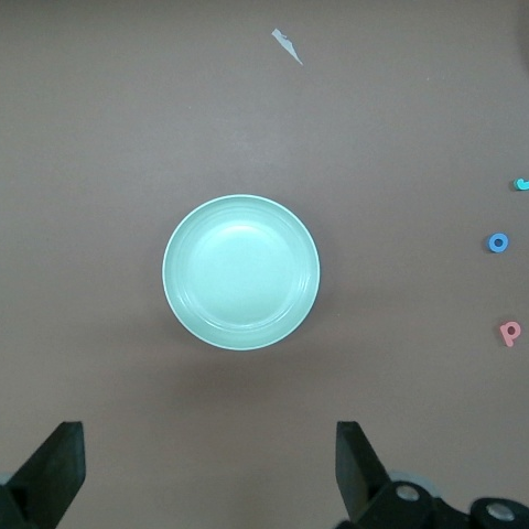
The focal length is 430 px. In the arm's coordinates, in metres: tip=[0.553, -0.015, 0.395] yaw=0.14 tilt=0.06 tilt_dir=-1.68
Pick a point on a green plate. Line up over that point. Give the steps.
Green plate: at (240, 258)
Going straight down, the gripper lands at: (235, 273)
Offset right in the image: about 0.008 m
Offset up in the image: about 0.019 m
Image right, in the arm's axes = (cos(yaw), sin(yaw)) = (cos(0.14), sin(0.14)) = (0.990, 0.140)
Image up, in the arm's axes = (-sin(yaw), cos(yaw)) = (-0.140, 0.990)
Move = offset right * image right + offset up * image up = 0.008 * (0.990, 0.140) + 0.019 * (-0.140, 0.990) = (0.005, 0.020) m
New position = tip + move = (0.553, -0.015) + (0.005, 0.020) = (0.558, 0.005) m
Distance to move = sqrt(0.005^2 + 0.020^2) = 0.021 m
Lined up before moving (within 0.02 m)? 0.021 >= 0.02, so no
